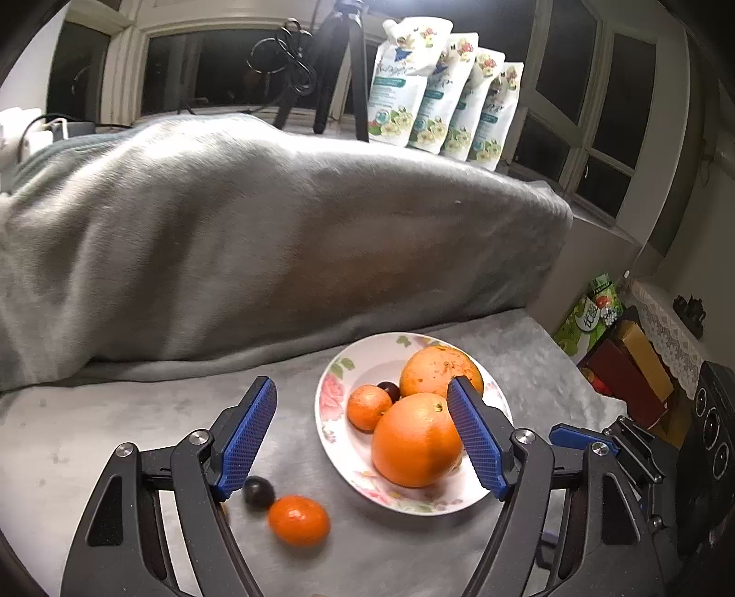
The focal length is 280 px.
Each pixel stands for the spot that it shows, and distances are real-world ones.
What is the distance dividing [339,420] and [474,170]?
0.266 metres

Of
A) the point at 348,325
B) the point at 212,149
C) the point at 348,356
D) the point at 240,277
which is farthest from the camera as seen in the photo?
the point at 348,325

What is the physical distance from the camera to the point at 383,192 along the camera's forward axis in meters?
0.206

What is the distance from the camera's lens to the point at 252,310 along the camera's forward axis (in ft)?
0.722

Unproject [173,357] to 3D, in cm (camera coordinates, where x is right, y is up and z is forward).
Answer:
(-18.3, -5.1, 22.6)

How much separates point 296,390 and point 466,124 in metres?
0.452

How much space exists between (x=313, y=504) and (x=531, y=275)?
1.332 ft

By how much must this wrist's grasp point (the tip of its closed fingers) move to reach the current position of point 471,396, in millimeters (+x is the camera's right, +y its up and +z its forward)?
(42, 0, -31)

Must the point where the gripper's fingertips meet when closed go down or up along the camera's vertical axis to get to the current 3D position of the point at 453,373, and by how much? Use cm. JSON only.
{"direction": "down", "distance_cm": 2.0}

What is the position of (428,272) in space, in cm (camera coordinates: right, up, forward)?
(6.8, 3.4, 28.4)

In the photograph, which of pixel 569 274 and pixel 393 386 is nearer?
pixel 393 386

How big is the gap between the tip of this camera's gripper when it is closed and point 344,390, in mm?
112

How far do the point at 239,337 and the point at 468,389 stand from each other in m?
0.205

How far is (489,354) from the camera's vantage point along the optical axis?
12.87 inches

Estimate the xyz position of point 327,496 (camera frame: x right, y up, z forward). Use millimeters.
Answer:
(-26, -143, 175)

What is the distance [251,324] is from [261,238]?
8.4 centimetres

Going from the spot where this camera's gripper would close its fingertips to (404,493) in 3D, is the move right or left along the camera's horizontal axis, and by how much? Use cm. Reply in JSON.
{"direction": "right", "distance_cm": 3.1}

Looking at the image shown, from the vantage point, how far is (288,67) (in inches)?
7.29

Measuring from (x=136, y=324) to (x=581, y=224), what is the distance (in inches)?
24.80

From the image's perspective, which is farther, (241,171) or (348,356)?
(348,356)

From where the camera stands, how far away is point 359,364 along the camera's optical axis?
256 mm

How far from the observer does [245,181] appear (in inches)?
6.29

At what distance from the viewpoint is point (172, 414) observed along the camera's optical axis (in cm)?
19.1

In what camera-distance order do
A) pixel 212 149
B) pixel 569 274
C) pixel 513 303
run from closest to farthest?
pixel 212 149 → pixel 513 303 → pixel 569 274

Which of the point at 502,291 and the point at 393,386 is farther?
the point at 502,291

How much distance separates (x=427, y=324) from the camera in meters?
0.345

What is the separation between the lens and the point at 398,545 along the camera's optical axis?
5.90 inches
